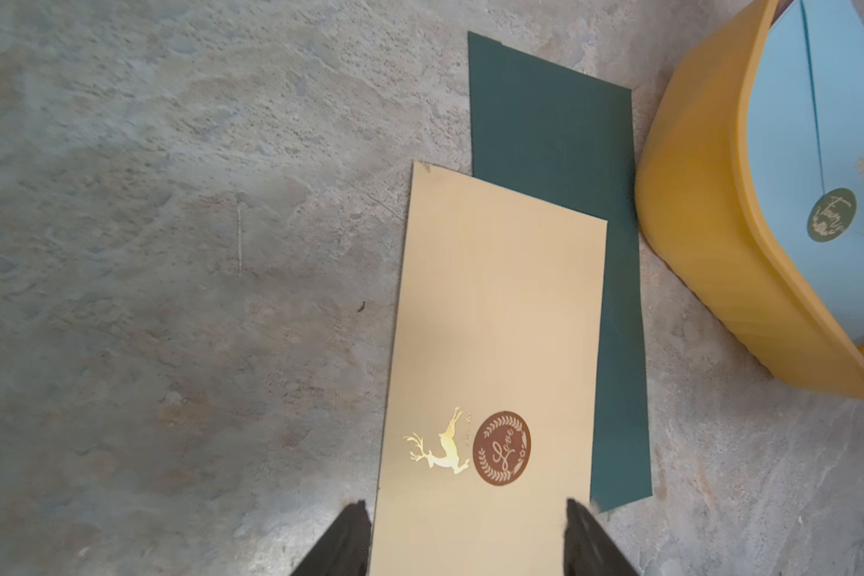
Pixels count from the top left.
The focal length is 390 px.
### Sweeping a sheet leftward across the whole view, which ends up covered first: the light blue envelope at pixel (863, 177) or the dark green envelope at pixel (551, 129)?
the light blue envelope

### Someone meant to say 'the right one' of the dark green envelope at pixel (551, 129) and the light blue envelope at pixel (863, 177), as the camera sees them, but said 'the left one' by mistake. Which did they intend, the dark green envelope at pixel (551, 129) or the light blue envelope at pixel (863, 177)?
the light blue envelope

